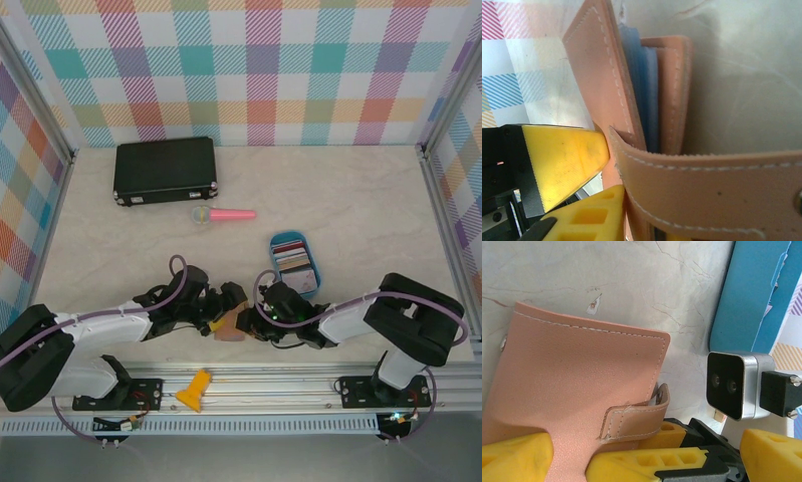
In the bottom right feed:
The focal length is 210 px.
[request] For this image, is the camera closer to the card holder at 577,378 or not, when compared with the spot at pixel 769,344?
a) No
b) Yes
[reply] b)
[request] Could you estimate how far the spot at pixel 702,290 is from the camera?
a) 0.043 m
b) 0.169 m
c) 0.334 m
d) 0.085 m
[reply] b)
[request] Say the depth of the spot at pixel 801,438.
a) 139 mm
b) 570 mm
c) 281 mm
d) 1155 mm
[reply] b)
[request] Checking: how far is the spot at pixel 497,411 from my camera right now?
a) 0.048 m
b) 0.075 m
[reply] b)
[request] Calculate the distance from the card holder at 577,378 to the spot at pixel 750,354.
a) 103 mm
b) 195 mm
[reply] a)
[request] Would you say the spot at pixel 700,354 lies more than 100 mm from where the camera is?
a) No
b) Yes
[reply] b)
